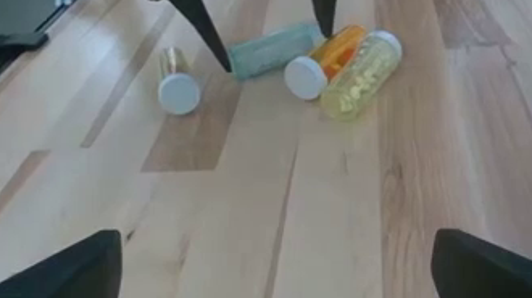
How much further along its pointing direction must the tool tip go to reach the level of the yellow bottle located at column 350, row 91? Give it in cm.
approx. 20.6 cm
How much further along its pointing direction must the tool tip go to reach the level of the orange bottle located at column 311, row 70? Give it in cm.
approx. 21.4 cm
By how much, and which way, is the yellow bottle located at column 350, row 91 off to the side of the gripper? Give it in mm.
right 60 mm
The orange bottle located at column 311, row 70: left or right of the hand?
right
